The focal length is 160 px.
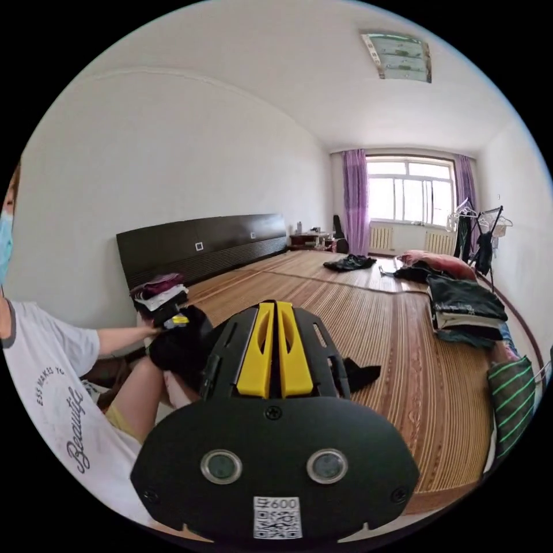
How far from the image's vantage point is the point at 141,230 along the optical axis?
3.241ft

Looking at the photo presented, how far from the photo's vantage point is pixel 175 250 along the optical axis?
48.73 inches

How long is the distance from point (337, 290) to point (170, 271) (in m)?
1.326

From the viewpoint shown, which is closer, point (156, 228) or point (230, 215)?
point (156, 228)

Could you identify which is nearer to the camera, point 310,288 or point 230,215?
point 310,288

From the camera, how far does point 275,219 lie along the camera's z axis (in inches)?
86.38

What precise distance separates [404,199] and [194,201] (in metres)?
4.388

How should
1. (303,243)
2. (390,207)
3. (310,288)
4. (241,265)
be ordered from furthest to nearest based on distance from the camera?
(390,207)
(303,243)
(241,265)
(310,288)

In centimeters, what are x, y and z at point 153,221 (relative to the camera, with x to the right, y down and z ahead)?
(-105.4, -51.7, 108.2)

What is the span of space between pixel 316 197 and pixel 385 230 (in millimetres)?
1928

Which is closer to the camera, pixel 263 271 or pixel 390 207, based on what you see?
pixel 263 271

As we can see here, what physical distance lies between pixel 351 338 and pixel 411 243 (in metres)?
3.984

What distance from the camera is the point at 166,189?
108.2 centimetres

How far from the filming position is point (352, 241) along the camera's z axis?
12.461 feet

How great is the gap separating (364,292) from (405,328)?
37.5cm

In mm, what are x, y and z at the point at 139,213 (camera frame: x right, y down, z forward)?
(-1132, -566, 969)

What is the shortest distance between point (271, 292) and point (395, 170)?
4.440 metres

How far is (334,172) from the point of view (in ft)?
11.571

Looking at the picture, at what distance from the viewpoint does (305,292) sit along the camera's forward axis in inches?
38.32

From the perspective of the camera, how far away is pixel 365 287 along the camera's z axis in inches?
36.92

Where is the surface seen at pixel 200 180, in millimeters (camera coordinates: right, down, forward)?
(-759, -1000, 1304)

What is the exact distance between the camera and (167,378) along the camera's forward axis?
16.85 inches

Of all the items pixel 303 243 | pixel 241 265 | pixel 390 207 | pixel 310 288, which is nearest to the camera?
pixel 310 288
